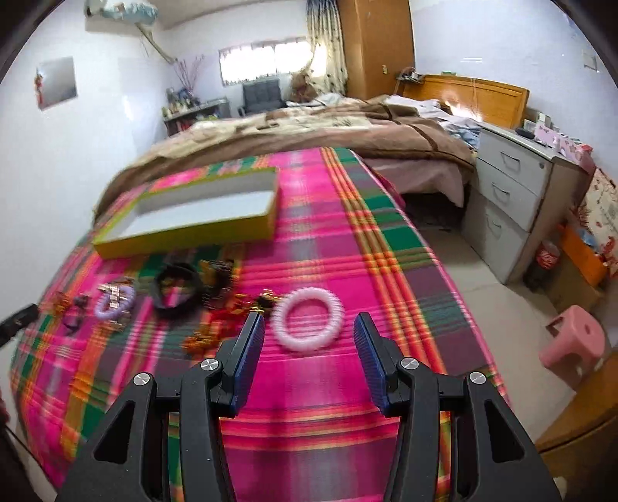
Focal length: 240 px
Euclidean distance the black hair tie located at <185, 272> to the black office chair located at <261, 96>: 289.0 centimeters.
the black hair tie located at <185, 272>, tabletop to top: 1.5 centimeters.
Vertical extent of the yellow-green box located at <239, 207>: 3.4 centimeters.
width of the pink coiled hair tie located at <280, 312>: 5.3 centimeters.
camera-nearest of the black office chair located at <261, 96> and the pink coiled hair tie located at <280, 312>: The pink coiled hair tie.
